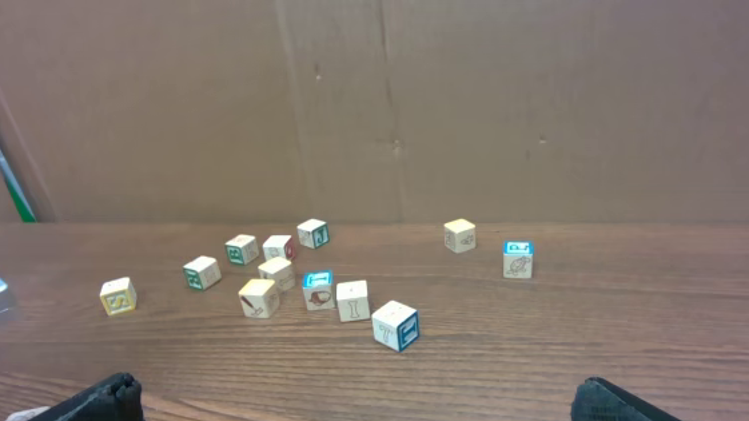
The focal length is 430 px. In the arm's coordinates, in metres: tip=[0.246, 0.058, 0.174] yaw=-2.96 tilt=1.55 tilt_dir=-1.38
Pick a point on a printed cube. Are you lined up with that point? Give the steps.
Printed cube: at (395, 316)
Where the gripper would land if lowered vertically: below the image
Gap right in the image ≈ 0.004 m
Gap up in the image ≈ 0.251 m
Image right, in the arm's axes = (cos(yaw), sin(yaw)) = (cos(-2.96), sin(-2.96)) = (-0.984, -0.181)
Image up, in the arm's axes = (-sin(yaw), cos(yaw)) = (0.181, -0.984)
Move = gap right × image right + gap up × image up = 0.004 × (-0.984, -0.181) + 0.251 × (0.181, -0.984) = (0.041, -0.248) m
New position = tip + move = (0.246, 0.058) + (0.041, -0.248) = (0.287, -0.190) m
Length of the move = √(0.041² + (-0.248)²) = 0.251 m
Lined up (within 0.02 m)? 0.251 ≥ 0.02, so no
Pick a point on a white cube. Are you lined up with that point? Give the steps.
White cube: at (351, 292)
Where the gripper would land if lowered vertically: below the image
Gap right in the image ≈ -0.038 m
Gap up in the image ≈ 0.300 m
Image right, in the arm's axes = (cos(yaw), sin(yaw)) = (cos(-2.96), sin(-2.96)) = (-0.984, -0.181)
Image up, in the arm's axes = (-sin(yaw), cos(yaw)) = (0.181, -0.984)
Move = gap right × image right + gap up × image up = -0.038 × (-0.984, -0.181) + 0.300 × (0.181, -0.984) = (0.092, -0.288) m
New position = tip + move = (0.246, 0.058) + (0.092, -0.288) = (0.338, -0.230) m
Length of the move = √(0.092² + (-0.288)²) = 0.302 m
Lined up (within 0.02 m)? 0.302 ≥ 0.02, so no
